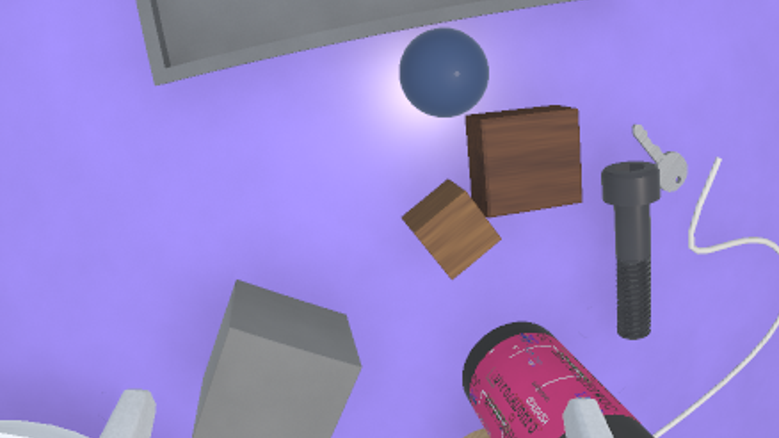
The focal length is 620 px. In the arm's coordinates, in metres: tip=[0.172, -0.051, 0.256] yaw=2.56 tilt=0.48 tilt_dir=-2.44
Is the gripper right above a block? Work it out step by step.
Block: at (452, 228)
Where the gripper would land: (310, 216)
Gap right in the picture ≈ 0.060 m
Gap up in the picture ≈ 0.001 m
Picture right, in the arm's axes = (cos(yaw), sin(yaw)) = (cos(2.56), sin(2.56)) = (-0.836, 0.549)
Picture up, in the arm's axes = (-sin(yaw), cos(yaw)) = (-0.549, -0.836)
Move = gap right * picture right + gap up * picture up = 0.060 * (-0.836, 0.549) + 0.001 * (-0.549, -0.836) = (-0.051, 0.032) m
Target = tip + move = (0.172, -0.051) + (-0.051, 0.032) = (0.121, -0.019) m
Length of the move = sqrt((-0.051)^2 + 0.032^2) = 0.060 m
Lined up (within 0.02 m)? 0.060 >= 0.02, so no
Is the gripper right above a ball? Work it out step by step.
Ball: at (443, 72)
Where the gripper would land: (310, 216)
Gap right in the picture ≈ 0.051 m
Gap up in the picture ≈ 0.070 m
Picture right, in the arm's axes = (cos(yaw), sin(yaw)) = (cos(2.56), sin(2.56)) = (-0.836, 0.549)
Picture up, in the arm's axes = (-sin(yaw), cos(yaw)) = (-0.549, -0.836)
Move = gap right * picture right + gap up * picture up = 0.051 * (-0.836, 0.549) + 0.070 * (-0.549, -0.836) = (-0.081, -0.031) m
Target = tip + move = (0.172, -0.051) + (-0.081, -0.031) = (0.091, -0.082) m
Length of the move = sqrt((-0.081)^2 + (-0.031)^2) = 0.087 m
Lined up (within 0.02 m)? 0.087 >= 0.02, so no
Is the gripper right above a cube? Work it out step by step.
Cube: at (276, 378)
Where the gripper would land: (310, 216)
Gap right in the picture ≈ -0.018 m
Gap up in the picture ≈ -0.054 m
Picture right, in the arm's axes = (cos(yaw), sin(yaw)) = (cos(2.56), sin(2.56)) = (-0.836, 0.549)
Picture up, in the arm's axes = (-sin(yaw), cos(yaw)) = (-0.549, -0.836)
Move = gap right * picture right + gap up * picture up = -0.018 * (-0.836, 0.549) + (-0.054) * (-0.549, -0.836) = (0.045, 0.035) m
Target = tip + move = (0.172, -0.051) + (0.045, 0.035) = (0.217, -0.016) m
Length of the move = sqrt(0.045^2 + 0.035^2) = 0.057 m
Lined up (within 0.02 m)? 0.057 >= 0.02, so no
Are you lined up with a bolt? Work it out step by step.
Bolt: at (632, 241)
Where the gripper would land: (310, 216)
Gap right in the picture ≈ 0.161 m
Gap up in the picture ≈ -0.009 m
Picture right, in the arm's axes = (cos(yaw), sin(yaw)) = (cos(2.56), sin(2.56)) = (-0.836, 0.549)
Picture up, in the arm's axes = (-sin(yaw), cos(yaw)) = (-0.549, -0.836)
Move = gap right * picture right + gap up * picture up = 0.161 * (-0.836, 0.549) + (-0.009) * (-0.549, -0.836) = (-0.130, 0.096) m
Target = tip + move = (0.172, -0.051) + (-0.130, 0.096) = (0.042, 0.045) m
Length of the move = sqrt((-0.130)^2 + 0.096^2) = 0.162 m
Lined up (within 0.02 m)? 0.162 >= 0.02, so no
